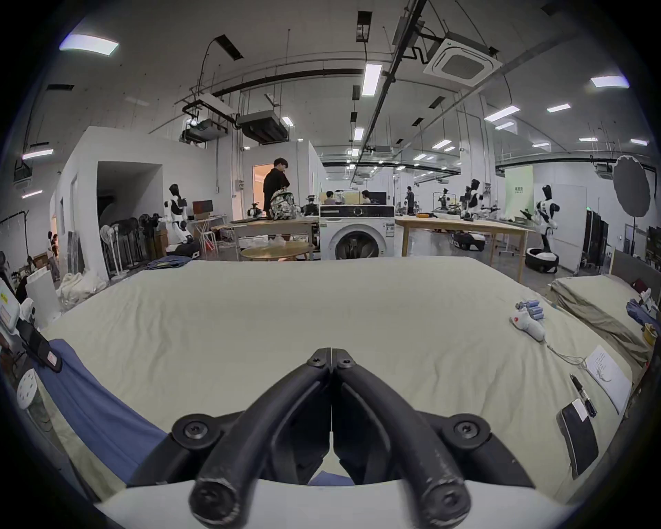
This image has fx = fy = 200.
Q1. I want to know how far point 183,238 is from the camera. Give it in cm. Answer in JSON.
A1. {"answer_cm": 312.6}

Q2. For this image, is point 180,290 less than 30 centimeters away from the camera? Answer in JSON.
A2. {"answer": false}

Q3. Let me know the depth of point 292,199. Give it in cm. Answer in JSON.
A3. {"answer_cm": 168.2}

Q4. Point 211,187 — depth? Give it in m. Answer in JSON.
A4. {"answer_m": 5.319}

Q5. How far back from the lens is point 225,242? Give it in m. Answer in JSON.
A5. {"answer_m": 4.867}

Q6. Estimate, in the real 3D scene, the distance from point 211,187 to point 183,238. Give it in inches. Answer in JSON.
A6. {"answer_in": 123.9}

